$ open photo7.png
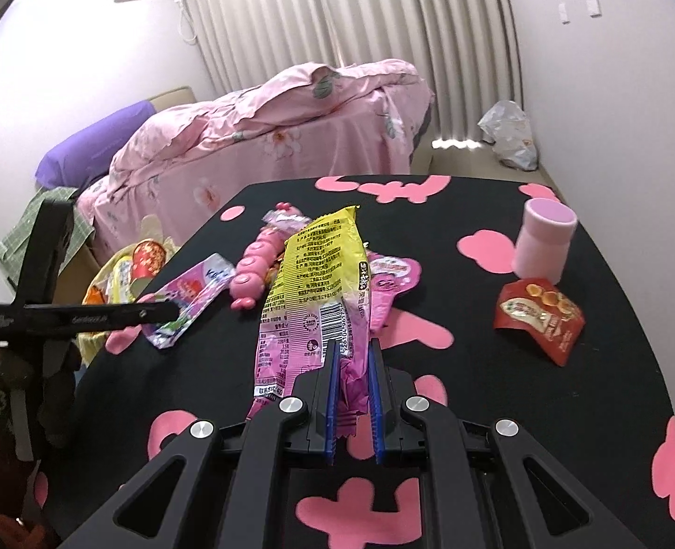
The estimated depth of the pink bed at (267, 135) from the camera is 0.588m.
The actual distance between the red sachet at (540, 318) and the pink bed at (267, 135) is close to 0.621m.
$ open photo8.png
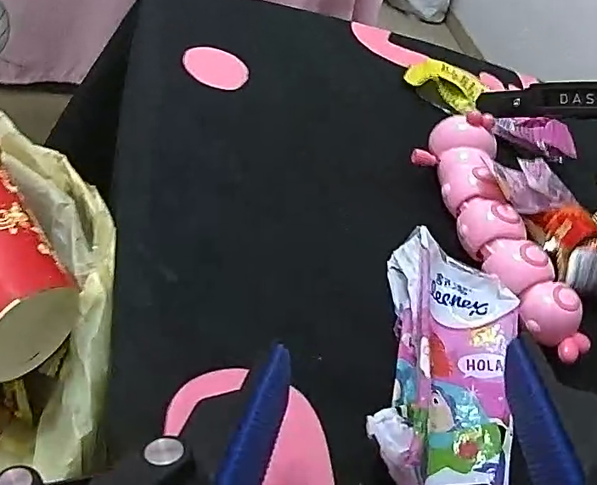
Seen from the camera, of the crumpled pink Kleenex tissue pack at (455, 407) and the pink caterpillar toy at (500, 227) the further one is the pink caterpillar toy.
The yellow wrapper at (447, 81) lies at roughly 0.357m from the camera.
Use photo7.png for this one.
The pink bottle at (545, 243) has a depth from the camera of 0.192m.
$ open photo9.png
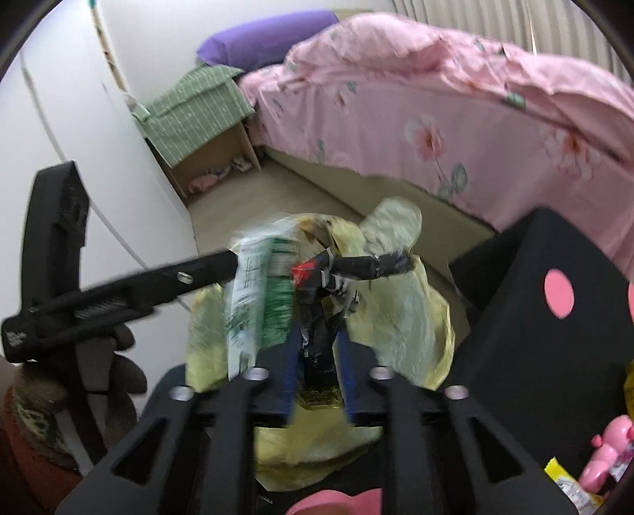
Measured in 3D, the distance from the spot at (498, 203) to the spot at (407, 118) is 0.267m.
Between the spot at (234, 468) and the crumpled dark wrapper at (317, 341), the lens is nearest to the spot at (234, 468).
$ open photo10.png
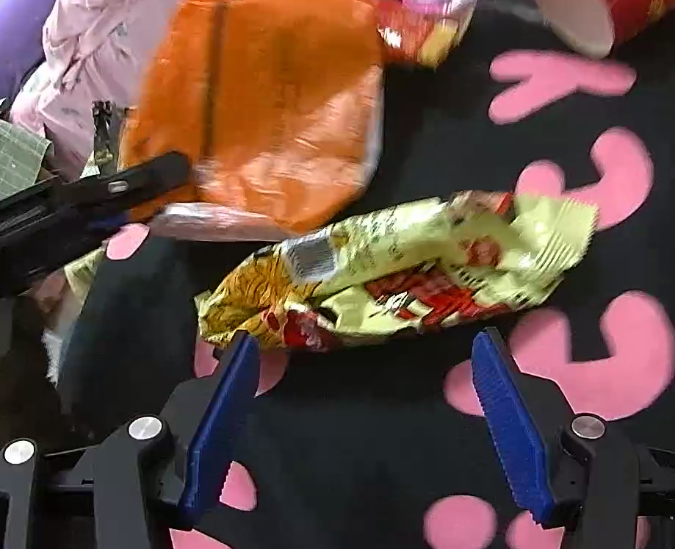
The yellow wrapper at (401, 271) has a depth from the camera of 0.153m.
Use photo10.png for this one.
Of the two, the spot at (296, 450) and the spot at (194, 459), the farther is the spot at (296, 450).
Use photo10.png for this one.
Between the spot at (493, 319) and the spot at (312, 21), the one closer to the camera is the spot at (493, 319).
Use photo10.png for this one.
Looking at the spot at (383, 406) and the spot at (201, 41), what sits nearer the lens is the spot at (383, 406).
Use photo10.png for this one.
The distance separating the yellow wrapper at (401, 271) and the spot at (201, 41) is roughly 0.145m.
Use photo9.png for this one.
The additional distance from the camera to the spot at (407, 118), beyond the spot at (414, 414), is 0.386m.
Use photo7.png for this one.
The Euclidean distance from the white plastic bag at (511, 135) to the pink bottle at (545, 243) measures 1.669m.
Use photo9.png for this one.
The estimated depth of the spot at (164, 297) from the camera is 0.100m.
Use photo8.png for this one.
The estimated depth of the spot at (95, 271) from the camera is 0.187m.
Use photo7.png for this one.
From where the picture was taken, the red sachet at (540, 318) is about 0.171m away.
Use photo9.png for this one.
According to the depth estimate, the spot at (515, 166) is 0.289m from the camera.
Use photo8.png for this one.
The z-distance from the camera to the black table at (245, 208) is 0.215m.
